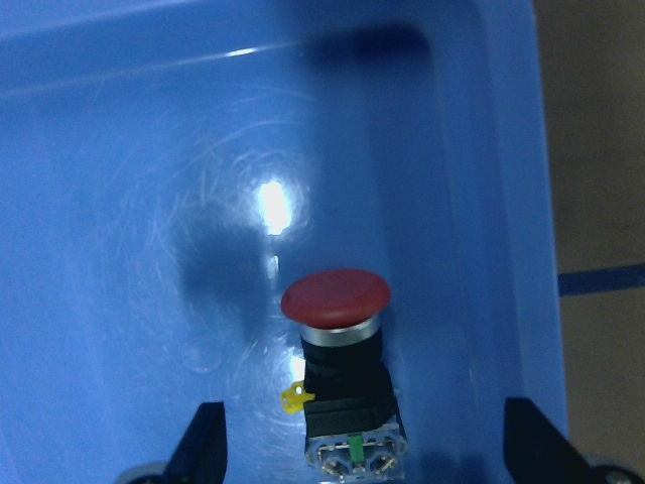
Q1. For the spot at <336, 356> and the spot at <285, 370>, which is farther from the camera?
Options: the spot at <285, 370> | the spot at <336, 356>
A1. the spot at <285, 370>

Q2. The spot at <519, 375> — depth?
Options: 0.18 metres | 0.35 metres
A2. 0.18 metres

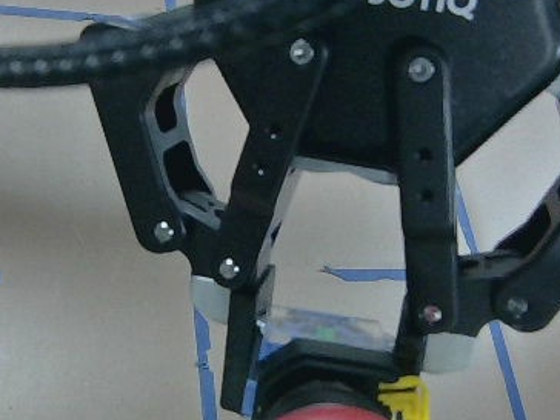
Q3. For the spot at <525, 257> and the spot at <217, 343>, which is farther from the camera?
Options: the spot at <217, 343> | the spot at <525, 257>
A3. the spot at <217, 343>

Q4. The spot at <290, 143> — depth?
Options: 0.16 metres | 0.09 metres
A4. 0.16 metres

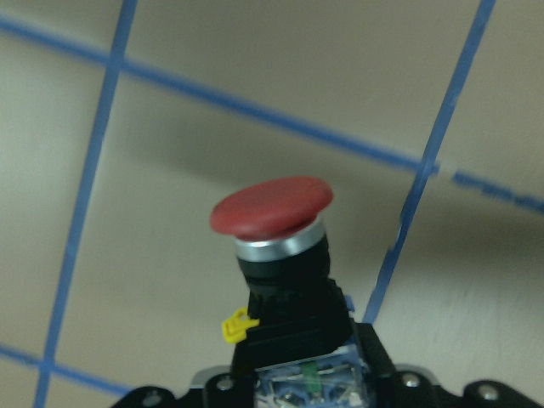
Q5. The spot at <189, 33> — depth?
Options: 0.10 metres | 0.29 metres | 0.17 metres
A5. 0.29 metres

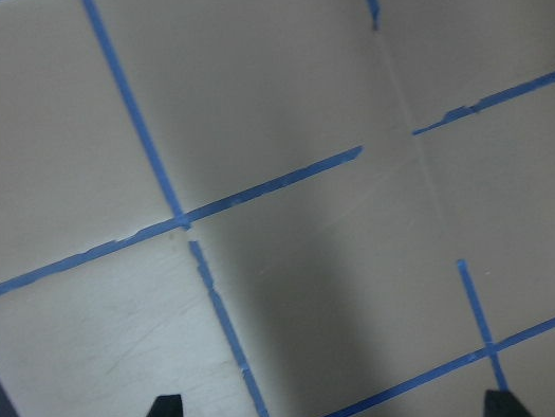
Q6. The spot at <217, 351> — depth?
Options: 2.53 metres | 0.83 metres | 1.44 metres | 0.47 metres
A6. 0.47 metres

